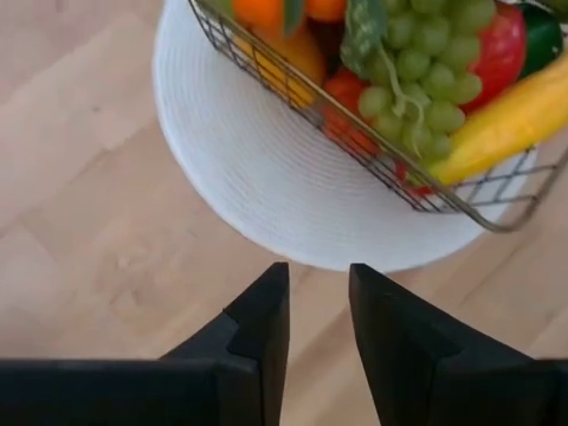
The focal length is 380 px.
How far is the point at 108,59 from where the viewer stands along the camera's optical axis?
33.7 centimetres

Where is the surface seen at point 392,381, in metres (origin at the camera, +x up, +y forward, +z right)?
(-0.033, 0.074, 0.021)

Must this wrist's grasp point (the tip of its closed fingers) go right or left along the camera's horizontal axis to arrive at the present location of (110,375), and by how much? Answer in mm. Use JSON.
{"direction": "left", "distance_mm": 25}

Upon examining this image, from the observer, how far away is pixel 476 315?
0.34 meters

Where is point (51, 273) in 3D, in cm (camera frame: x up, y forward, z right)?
(-4.9, 30.4, -18.7)

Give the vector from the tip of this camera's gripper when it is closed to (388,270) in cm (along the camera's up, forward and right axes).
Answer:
(-3.0, 22.4, 8.2)

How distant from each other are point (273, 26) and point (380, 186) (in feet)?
0.59

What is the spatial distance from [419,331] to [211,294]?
26.8 centimetres

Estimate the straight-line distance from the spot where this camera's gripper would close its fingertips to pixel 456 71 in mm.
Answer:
160

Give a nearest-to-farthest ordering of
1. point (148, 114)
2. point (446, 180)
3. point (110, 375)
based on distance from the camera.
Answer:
1. point (110, 375)
2. point (446, 180)
3. point (148, 114)

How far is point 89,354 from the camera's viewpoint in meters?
0.30

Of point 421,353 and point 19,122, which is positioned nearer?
point 421,353

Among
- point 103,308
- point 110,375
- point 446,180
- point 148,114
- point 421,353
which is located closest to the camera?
point 110,375

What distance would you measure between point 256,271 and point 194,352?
0.26 meters

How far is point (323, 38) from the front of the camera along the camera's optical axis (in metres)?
0.29

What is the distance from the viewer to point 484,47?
0.753 ft

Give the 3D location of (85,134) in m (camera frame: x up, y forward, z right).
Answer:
(0.067, 0.325, -0.169)

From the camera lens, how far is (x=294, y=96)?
11.93 inches

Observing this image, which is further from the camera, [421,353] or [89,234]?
[89,234]

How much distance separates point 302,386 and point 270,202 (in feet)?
0.51

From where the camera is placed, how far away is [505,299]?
34.5cm

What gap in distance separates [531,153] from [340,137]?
19.9 cm

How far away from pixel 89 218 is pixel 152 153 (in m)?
0.07

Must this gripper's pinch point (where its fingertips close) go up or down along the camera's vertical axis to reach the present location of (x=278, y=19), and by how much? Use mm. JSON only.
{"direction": "up", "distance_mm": 122}

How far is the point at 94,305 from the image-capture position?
0.30 meters

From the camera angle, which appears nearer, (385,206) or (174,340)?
(174,340)

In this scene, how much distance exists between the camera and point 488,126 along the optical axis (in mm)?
233
